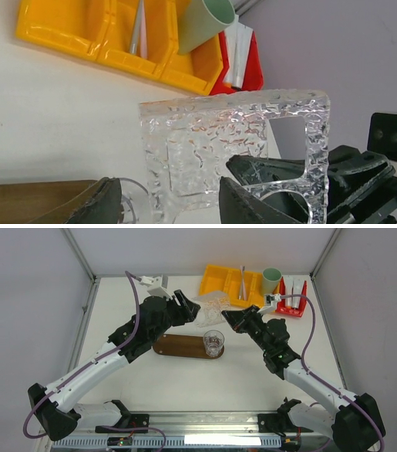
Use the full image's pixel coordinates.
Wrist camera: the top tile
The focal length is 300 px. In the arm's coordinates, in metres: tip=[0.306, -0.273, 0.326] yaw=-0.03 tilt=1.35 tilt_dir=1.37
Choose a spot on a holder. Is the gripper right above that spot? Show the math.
Holder: pixel (229, 145)
Where the gripper would land: (152, 190)
Offset right in the picture ≈ 0.036 m
Offset up in the picture ≈ 0.027 m
Picture right, in the arm's axes = (cos(yaw), sin(yaw)) = (cos(-0.03), sin(-0.03)) = (1.000, -0.030)
Picture up, in the arm's axes = (-sin(yaw), cos(yaw)) = (0.030, 1.000)
Move = offset right * picture right + offset up * picture up = 0.036 * (1.000, -0.030) + 0.027 * (0.030, 1.000) = (0.037, 0.026) m
Target = tip + move = (0.306, -0.273) + (0.037, 0.026) = (0.343, -0.247) m
Length of the move = sqrt(0.037^2 + 0.026^2) = 0.045 m
Lined up (within 0.02 m)? 0.045 >= 0.02, so no
